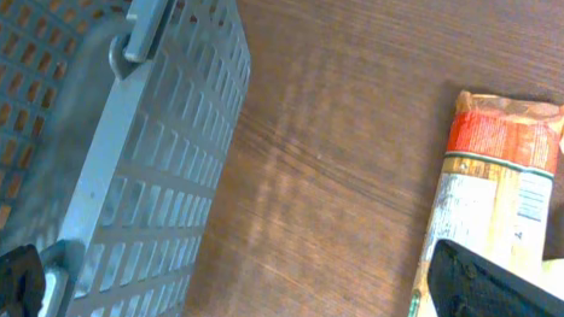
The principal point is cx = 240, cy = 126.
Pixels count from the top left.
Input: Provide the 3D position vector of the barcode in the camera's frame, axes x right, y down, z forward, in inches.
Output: (9.8, 1.9, 12.9)
